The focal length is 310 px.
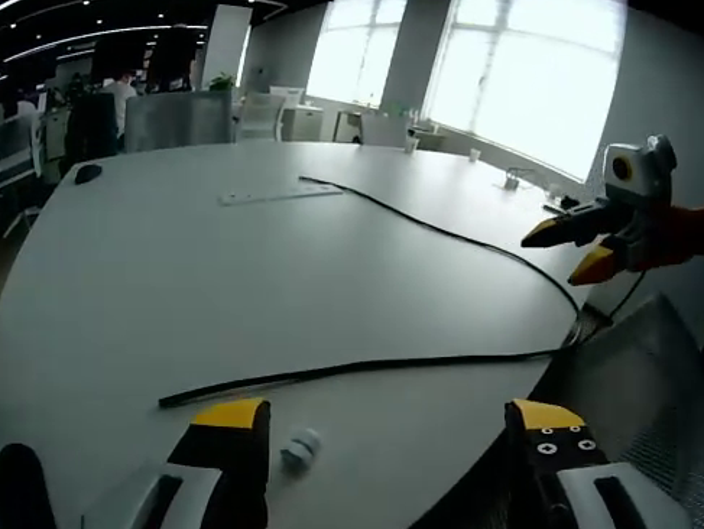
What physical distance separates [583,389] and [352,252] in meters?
0.390

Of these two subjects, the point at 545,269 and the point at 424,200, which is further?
the point at 424,200

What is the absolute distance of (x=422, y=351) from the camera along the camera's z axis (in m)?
0.323

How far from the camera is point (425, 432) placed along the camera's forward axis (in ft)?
0.763

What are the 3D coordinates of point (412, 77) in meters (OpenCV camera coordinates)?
(0.633, -2.138, 2.968)

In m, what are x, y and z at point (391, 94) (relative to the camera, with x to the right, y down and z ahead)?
(0.421, -2.047, 3.261)

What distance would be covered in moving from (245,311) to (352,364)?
0.135 meters

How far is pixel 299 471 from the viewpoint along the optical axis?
0.188 metres

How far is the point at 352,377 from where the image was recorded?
277mm

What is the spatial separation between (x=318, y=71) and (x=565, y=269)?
4973 millimetres

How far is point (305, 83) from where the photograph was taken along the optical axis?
4588mm

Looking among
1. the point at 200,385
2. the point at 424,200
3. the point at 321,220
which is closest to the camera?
the point at 200,385

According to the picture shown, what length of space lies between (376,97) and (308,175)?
10.787 feet

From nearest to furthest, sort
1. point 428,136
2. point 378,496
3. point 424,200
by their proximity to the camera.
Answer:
1. point 378,496
2. point 424,200
3. point 428,136

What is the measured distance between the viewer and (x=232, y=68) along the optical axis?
5.173 m

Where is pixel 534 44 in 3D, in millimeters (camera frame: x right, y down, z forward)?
(1558, -2018, 1848)

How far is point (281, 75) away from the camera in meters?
5.154

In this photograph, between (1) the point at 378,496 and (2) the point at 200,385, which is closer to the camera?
(1) the point at 378,496

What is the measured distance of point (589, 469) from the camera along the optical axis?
1.91 inches

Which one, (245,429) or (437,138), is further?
(437,138)

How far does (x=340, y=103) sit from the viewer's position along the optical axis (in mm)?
4001

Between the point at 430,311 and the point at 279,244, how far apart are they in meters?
0.246

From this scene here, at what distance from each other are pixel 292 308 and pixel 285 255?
0.393 feet
